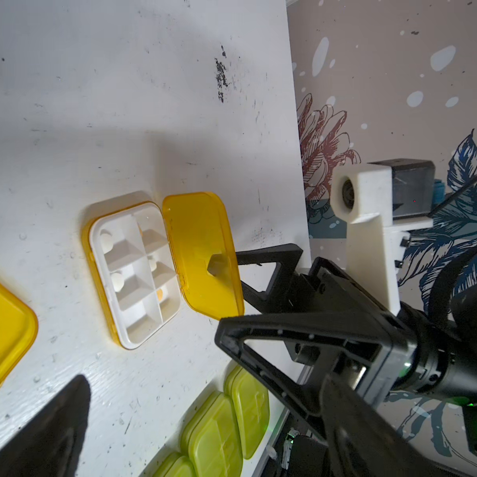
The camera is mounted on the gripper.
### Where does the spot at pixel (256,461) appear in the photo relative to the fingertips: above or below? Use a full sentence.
In the photo, the spot at pixel (256,461) is below the fingertips.

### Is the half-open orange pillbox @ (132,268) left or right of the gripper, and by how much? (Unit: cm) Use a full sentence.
In the left-right direction, the half-open orange pillbox @ (132,268) is displaced from the claw by 5.8 centimeters left.

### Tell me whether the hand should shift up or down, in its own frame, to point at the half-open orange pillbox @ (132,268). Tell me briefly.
Go down.

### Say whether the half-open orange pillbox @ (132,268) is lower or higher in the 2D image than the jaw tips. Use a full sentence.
In the 2D image, the half-open orange pillbox @ (132,268) appears higher than the jaw tips.

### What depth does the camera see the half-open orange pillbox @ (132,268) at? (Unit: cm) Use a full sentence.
In this image, the depth of the half-open orange pillbox @ (132,268) is roughly 21.9 centimeters.

